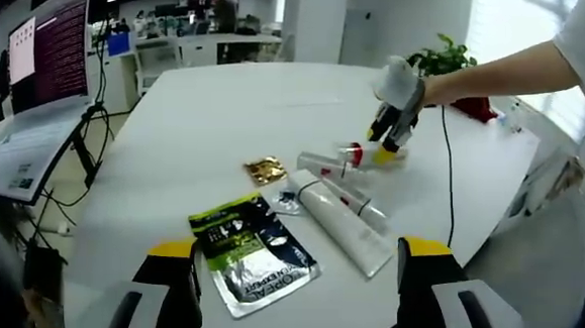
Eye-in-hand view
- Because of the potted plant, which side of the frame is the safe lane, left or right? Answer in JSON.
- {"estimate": "left"}
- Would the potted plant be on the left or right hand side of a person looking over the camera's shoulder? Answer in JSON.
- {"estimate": "right"}
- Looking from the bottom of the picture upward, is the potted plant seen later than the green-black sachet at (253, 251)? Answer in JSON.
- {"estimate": "yes"}
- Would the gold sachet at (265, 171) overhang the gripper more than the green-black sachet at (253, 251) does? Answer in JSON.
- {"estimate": "no"}
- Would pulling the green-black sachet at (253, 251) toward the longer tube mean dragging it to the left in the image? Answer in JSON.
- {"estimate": "no"}
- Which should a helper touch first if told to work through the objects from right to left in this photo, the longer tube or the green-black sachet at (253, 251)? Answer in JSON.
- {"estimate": "the longer tube"}
